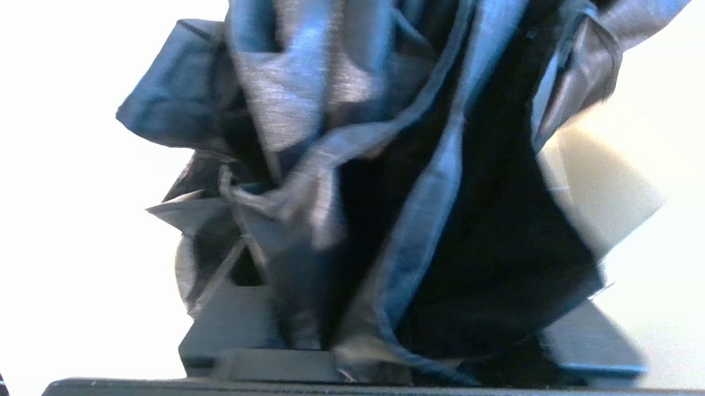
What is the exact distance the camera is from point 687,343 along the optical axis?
13.83 inches

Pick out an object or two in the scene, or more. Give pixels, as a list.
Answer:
- fabric (352, 164)
